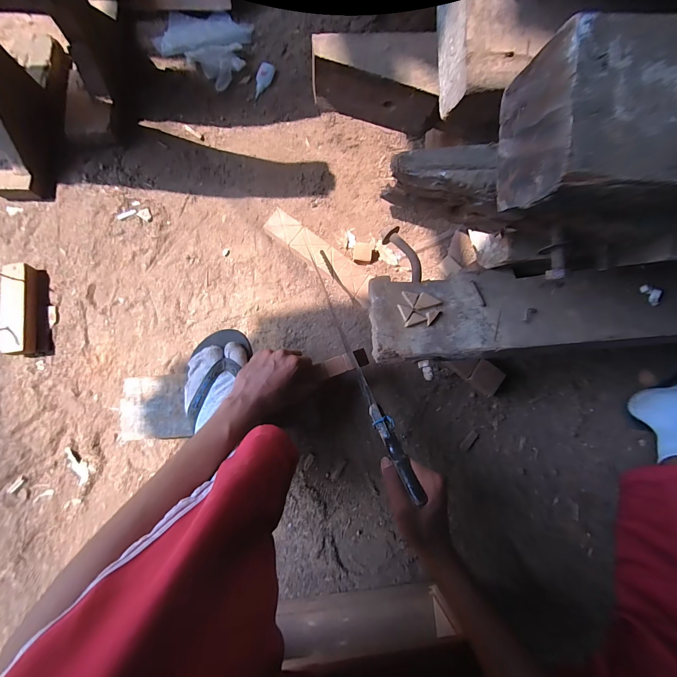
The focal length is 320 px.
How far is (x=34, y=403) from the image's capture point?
22.89 inches

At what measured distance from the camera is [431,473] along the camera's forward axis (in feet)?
1.338

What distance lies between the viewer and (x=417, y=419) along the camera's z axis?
0.634 metres

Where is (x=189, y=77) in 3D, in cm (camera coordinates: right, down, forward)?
(-33.4, -58.7, 70.9)

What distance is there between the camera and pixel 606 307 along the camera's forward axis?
16.70 inches

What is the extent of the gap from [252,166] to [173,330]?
39.6 centimetres

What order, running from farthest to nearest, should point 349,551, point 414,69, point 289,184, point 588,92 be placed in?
point 289,184, point 349,551, point 414,69, point 588,92

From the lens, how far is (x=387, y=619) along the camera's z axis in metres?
0.555

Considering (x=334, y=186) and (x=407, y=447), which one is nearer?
(x=407, y=447)

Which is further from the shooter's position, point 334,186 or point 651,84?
point 334,186

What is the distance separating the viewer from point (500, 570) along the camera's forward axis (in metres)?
0.603

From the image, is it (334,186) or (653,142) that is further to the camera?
(334,186)

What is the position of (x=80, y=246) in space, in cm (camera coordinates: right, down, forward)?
(-51.1, -18.3, 62.7)

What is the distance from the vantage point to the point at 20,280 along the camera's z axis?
22.58 inches

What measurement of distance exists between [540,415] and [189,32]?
114.3 centimetres

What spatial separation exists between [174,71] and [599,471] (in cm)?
125.6

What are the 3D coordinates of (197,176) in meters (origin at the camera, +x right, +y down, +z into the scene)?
(-0.303, -0.348, 0.679)

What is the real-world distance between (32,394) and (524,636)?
99.4 cm

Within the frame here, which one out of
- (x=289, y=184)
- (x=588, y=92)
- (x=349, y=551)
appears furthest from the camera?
(x=289, y=184)

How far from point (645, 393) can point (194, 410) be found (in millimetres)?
858

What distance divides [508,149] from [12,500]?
88.9cm

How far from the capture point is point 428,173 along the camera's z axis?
0.269 meters

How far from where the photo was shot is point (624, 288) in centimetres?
43.0
